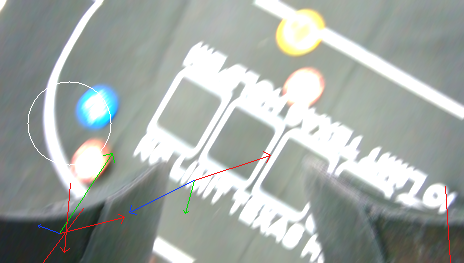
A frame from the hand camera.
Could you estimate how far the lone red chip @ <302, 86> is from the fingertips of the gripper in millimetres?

183

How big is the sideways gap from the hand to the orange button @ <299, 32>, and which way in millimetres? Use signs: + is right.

82

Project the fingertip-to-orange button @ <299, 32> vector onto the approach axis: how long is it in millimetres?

215

